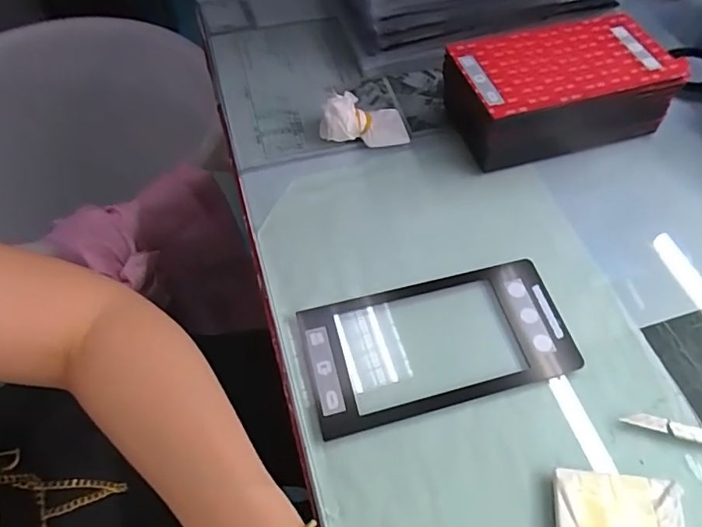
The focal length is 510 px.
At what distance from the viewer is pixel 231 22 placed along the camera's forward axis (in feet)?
2.063

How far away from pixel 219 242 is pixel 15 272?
45.7 centimetres

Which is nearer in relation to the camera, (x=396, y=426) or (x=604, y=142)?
(x=396, y=426)

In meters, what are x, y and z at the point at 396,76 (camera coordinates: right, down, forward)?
(0.051, -0.203, 0.555)

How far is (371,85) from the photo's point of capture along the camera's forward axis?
1.795ft

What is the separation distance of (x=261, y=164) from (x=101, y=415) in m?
0.257

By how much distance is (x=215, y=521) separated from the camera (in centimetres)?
26.8

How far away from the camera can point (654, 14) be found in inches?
27.80

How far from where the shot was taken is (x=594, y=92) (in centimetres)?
43.9

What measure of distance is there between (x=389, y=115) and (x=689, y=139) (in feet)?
1.046

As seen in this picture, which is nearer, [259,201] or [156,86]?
[259,201]

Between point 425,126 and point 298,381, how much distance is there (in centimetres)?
29.2

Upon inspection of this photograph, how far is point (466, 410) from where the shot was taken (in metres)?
0.355

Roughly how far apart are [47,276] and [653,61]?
0.523m

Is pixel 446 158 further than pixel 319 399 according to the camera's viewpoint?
Yes

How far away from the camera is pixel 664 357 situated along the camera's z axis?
0.377 meters

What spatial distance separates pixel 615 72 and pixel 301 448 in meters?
0.420

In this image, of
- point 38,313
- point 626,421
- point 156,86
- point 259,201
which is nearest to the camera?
point 38,313

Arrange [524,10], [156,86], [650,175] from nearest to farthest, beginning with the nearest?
[650,175] < [524,10] < [156,86]

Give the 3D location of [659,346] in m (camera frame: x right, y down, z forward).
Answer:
(0.241, 0.065, 0.382)

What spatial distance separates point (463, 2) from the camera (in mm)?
537

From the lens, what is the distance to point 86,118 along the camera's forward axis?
105.8cm

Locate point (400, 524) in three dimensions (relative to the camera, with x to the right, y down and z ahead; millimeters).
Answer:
(32, 166, 323)
